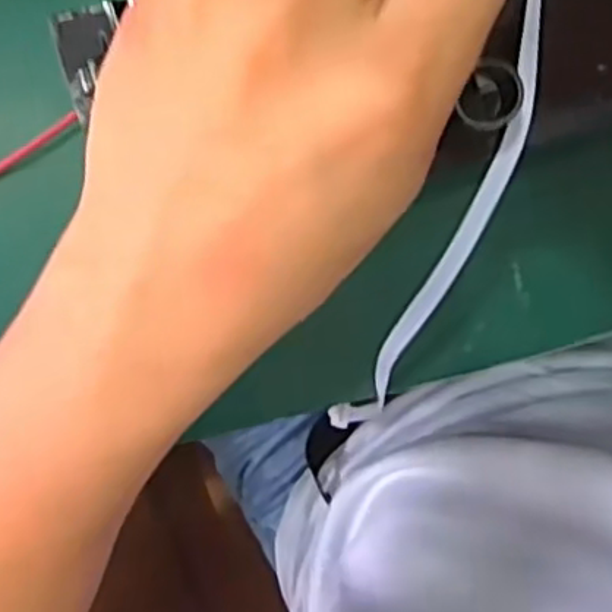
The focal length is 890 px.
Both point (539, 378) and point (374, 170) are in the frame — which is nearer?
point (374, 170)

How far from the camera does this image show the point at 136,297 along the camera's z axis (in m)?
0.20

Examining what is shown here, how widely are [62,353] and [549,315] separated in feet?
0.72

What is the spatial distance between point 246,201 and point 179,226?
0.062 ft

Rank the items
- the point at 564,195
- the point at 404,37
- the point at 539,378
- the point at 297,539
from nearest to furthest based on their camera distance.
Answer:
the point at 404,37 → the point at 564,195 → the point at 539,378 → the point at 297,539

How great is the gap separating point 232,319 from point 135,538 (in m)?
0.56

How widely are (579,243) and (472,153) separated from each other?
57 mm

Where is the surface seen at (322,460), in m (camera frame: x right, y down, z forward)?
(0.009, 0.089, 0.533)

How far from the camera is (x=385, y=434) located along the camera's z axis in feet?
1.65

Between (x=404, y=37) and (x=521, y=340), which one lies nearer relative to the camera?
(x=404, y=37)

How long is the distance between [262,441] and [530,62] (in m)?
0.41

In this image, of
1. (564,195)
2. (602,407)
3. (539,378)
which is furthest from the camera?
(539,378)

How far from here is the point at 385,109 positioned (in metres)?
0.16

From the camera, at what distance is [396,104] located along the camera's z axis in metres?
0.16

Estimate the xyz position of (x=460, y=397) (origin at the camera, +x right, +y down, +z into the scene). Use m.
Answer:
(0.083, 0.049, 0.501)

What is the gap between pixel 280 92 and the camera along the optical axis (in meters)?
0.16

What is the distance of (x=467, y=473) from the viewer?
41.7 centimetres

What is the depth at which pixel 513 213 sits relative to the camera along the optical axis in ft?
1.17

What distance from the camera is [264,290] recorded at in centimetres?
19.3

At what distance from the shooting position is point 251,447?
58.9 cm

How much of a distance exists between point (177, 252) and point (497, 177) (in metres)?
0.09

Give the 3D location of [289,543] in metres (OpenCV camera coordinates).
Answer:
(-0.011, 0.148, 0.576)

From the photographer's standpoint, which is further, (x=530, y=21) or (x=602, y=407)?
(x=602, y=407)
